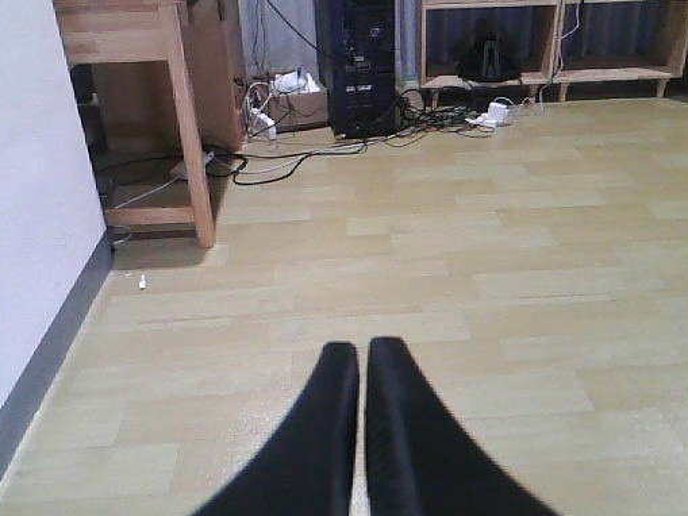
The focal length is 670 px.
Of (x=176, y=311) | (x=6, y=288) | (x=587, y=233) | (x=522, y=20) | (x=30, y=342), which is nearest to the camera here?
(x=6, y=288)

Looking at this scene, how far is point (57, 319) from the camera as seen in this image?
1.547 metres

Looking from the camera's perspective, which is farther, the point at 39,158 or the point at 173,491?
the point at 39,158

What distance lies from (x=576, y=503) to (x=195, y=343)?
0.890 m

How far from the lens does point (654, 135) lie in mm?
2613

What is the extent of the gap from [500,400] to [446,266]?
525mm

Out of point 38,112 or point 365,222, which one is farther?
point 365,222

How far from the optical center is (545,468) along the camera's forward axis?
4.098 feet

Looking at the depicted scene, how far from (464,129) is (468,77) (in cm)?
32.6

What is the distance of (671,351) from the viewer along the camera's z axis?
150.3 centimetres

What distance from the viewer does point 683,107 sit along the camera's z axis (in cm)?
288.4

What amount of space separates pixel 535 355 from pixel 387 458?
1.499 m

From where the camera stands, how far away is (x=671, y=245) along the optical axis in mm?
1899

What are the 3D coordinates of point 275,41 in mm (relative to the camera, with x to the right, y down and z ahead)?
(-330, -1043, 3174)

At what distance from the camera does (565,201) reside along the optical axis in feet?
7.072

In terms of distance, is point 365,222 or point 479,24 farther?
point 479,24

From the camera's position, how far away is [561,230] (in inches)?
78.53

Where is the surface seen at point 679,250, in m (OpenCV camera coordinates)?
(0.945, -0.021, 1.875)

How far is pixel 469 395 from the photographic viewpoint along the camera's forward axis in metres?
1.418

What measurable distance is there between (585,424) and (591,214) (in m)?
0.924

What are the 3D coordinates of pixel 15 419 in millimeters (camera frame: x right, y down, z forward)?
(-633, 310, 1344)

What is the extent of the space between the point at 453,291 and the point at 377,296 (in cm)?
19.9

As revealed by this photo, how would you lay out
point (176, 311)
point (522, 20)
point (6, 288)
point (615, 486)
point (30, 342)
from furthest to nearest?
point (522, 20), point (176, 311), point (30, 342), point (6, 288), point (615, 486)
